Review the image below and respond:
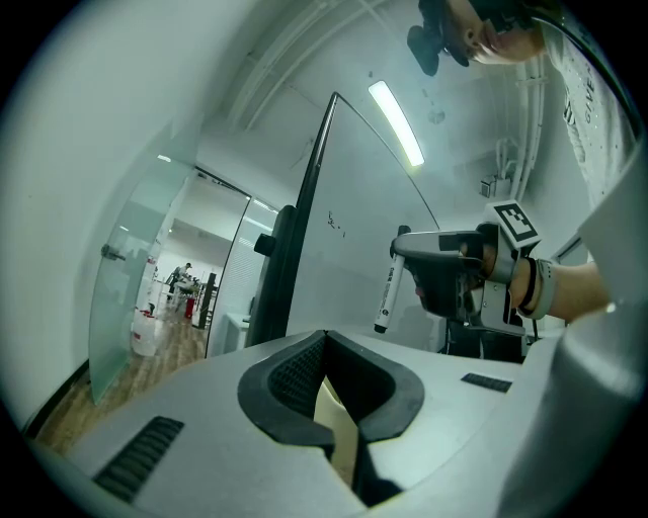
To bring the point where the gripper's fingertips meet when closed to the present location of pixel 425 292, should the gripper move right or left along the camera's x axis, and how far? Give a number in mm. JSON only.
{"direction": "right", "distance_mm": 128}

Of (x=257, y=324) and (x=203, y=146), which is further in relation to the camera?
(x=203, y=146)

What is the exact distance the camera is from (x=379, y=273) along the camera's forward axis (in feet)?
1.103

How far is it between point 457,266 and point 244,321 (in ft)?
5.574

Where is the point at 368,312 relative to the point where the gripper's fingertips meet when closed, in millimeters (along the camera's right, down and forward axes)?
(79, 57, 179)

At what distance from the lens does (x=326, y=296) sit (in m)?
0.227

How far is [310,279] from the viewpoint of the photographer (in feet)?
0.698

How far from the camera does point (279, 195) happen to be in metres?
2.376

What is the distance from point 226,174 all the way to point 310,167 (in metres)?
2.258

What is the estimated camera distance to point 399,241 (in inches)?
7.08

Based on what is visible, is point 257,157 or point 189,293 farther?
point 189,293

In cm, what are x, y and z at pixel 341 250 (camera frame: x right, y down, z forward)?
(3.0, -1.1, 26.5)

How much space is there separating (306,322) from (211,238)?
3572mm

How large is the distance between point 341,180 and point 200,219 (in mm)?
3342

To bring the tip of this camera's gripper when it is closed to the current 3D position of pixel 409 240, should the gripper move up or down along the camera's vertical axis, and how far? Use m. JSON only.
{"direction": "up", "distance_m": 0.074}

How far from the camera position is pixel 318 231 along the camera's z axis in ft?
0.776

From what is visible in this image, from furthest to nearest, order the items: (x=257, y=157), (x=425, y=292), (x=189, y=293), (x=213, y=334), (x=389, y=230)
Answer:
1. (x=189, y=293)
2. (x=257, y=157)
3. (x=213, y=334)
4. (x=389, y=230)
5. (x=425, y=292)

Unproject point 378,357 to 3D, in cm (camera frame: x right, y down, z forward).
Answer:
(2.8, 5.2, 6.8)

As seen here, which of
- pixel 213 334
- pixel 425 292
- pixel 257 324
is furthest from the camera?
pixel 213 334

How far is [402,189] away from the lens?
58.4 centimetres

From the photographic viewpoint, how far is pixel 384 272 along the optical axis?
35.3 cm

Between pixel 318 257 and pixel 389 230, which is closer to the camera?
pixel 318 257

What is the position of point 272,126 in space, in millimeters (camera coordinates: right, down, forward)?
(-854, -2154, 2011)

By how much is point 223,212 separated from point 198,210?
49.3cm

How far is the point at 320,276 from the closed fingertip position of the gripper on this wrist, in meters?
0.119

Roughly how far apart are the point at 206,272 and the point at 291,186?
97.09 inches

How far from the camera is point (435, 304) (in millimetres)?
174
